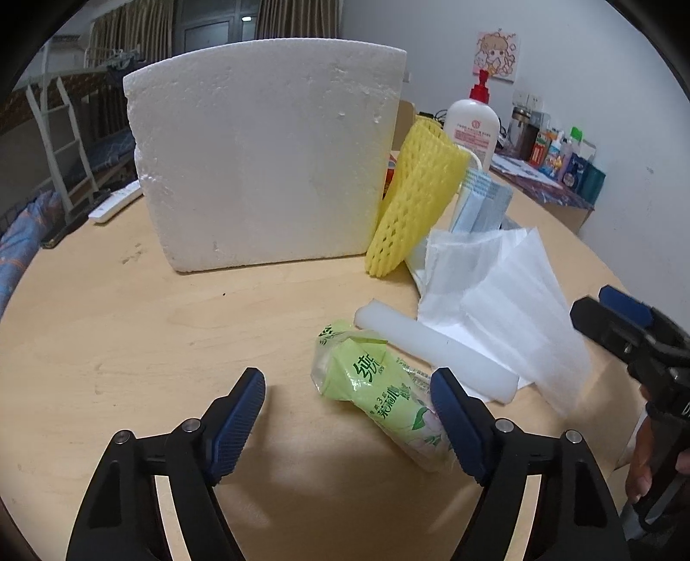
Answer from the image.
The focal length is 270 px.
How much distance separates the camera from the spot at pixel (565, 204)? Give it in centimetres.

48.6 centimetres

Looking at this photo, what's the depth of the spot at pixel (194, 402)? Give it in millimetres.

118 millimetres

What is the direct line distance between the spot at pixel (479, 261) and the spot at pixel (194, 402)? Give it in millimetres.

183 millimetres

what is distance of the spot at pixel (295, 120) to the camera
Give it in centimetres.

12.3 centimetres

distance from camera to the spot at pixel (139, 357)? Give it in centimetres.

12.9 centimetres

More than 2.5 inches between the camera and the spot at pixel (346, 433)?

yes

